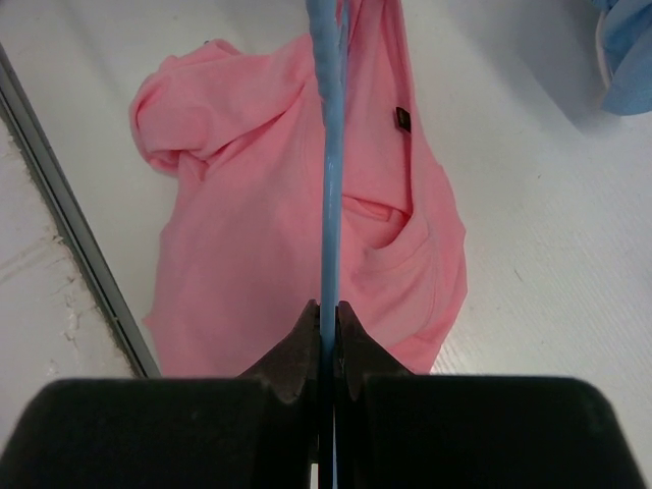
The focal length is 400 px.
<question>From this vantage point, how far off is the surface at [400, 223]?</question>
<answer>Around 263 millimetres.</answer>
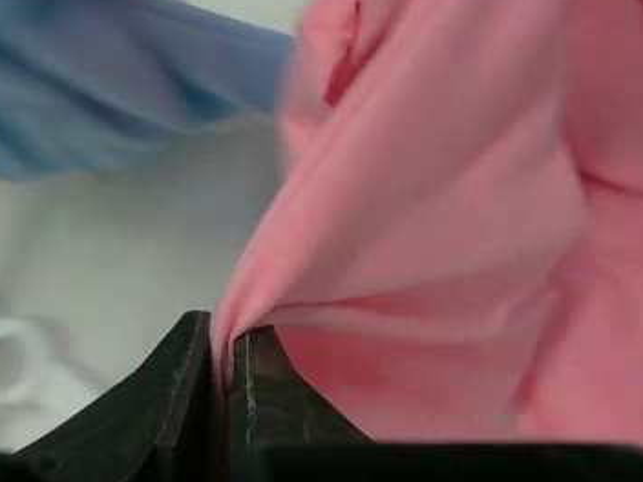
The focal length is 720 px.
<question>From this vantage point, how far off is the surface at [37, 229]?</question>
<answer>Around 469 millimetres.</answer>
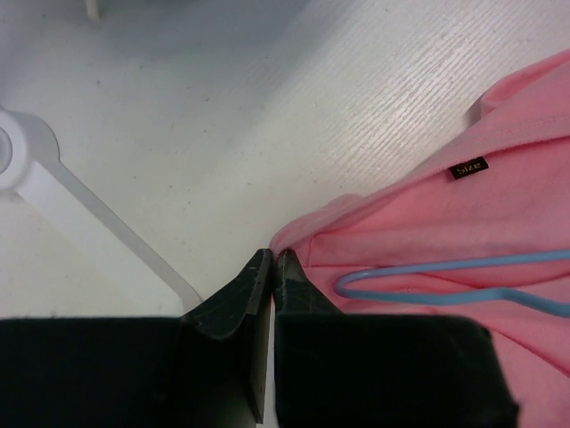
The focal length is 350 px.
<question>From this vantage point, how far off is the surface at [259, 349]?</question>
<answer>Around 116 millimetres.</answer>
